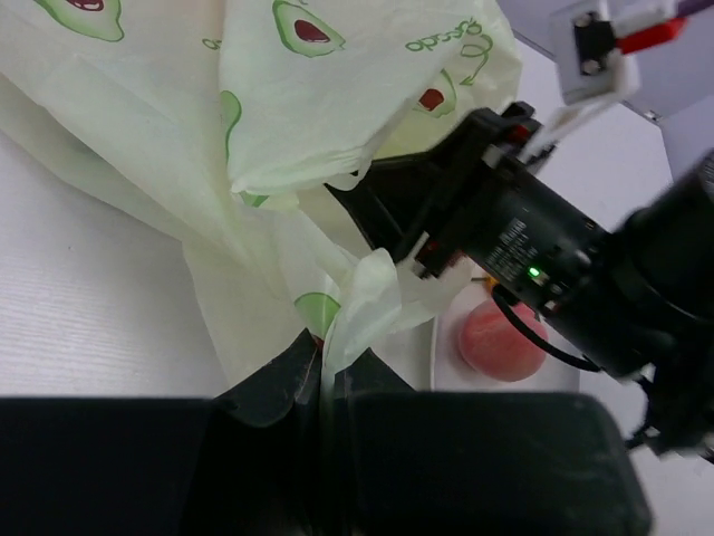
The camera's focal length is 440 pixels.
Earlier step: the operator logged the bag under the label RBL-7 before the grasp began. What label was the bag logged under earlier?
RBL-7
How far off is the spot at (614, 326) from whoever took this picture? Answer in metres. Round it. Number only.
0.20
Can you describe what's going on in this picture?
A dark gripper in the foreground is pinching a thin, pale green bag printed with avocados, while a black robot arm reaches in from the right. Behind them, a round pinkish fruit sits in a pale dish on a white surface.
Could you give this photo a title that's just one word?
Unbagging
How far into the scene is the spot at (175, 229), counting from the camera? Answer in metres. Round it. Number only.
0.31
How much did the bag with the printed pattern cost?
Can't tell from the photo.
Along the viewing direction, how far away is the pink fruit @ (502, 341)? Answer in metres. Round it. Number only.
0.37
